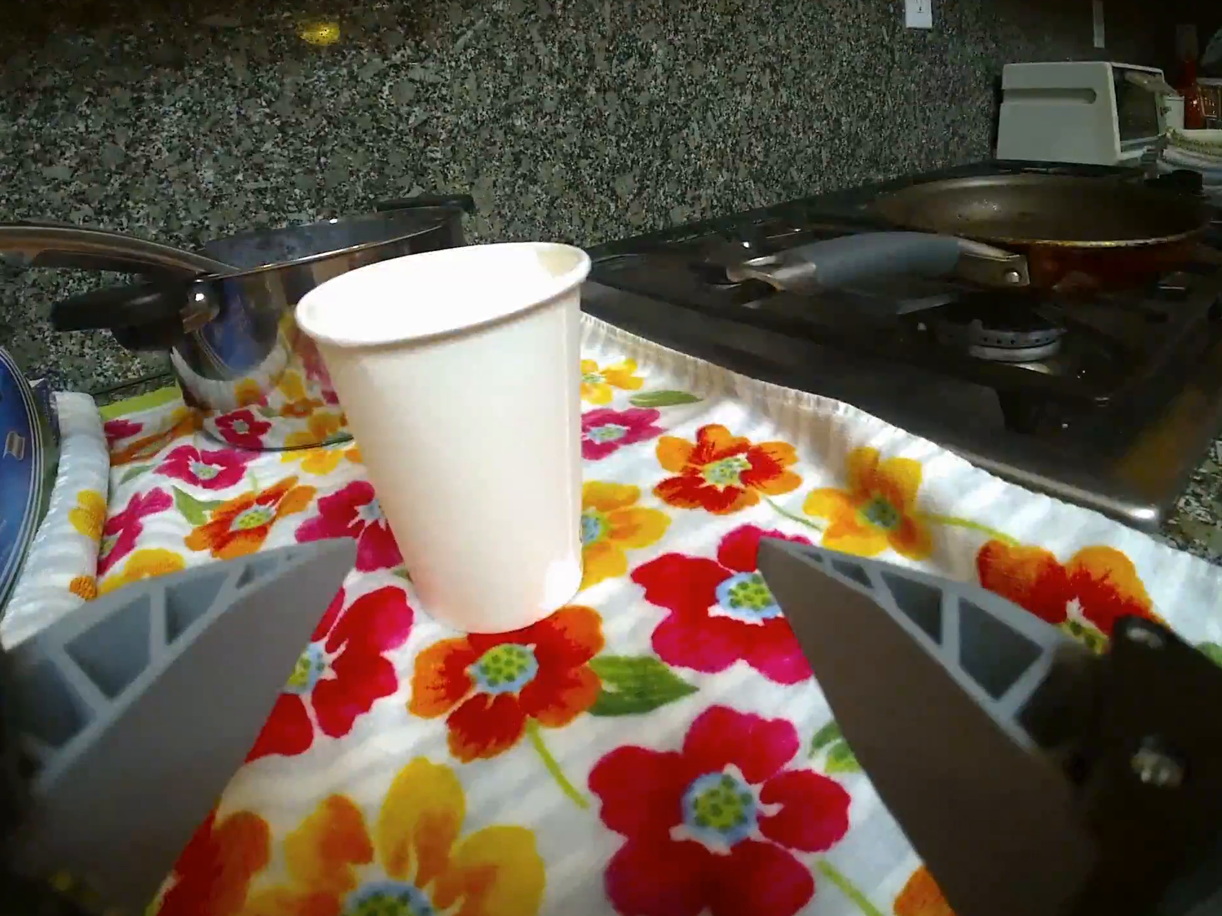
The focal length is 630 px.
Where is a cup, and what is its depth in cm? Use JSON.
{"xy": [448, 350], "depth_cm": 14.7}
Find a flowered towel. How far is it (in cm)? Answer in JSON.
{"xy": [597, 809], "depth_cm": 13.0}
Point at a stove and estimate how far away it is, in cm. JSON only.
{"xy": [1092, 399], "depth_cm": 22.2}
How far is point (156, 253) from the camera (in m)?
0.269
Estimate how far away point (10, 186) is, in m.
0.432
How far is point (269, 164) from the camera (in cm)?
52.5
